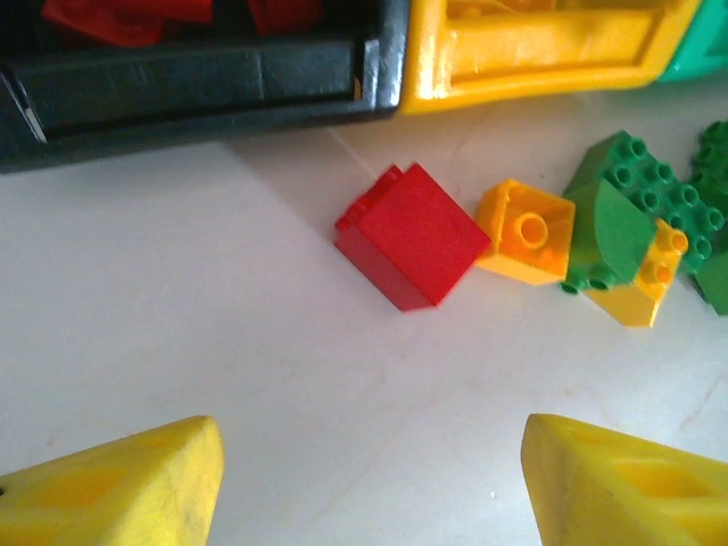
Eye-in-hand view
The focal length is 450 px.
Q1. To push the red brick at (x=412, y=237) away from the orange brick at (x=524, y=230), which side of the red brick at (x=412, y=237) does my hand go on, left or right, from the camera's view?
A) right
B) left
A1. A

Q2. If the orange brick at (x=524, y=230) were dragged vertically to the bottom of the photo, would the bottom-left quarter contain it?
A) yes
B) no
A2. B

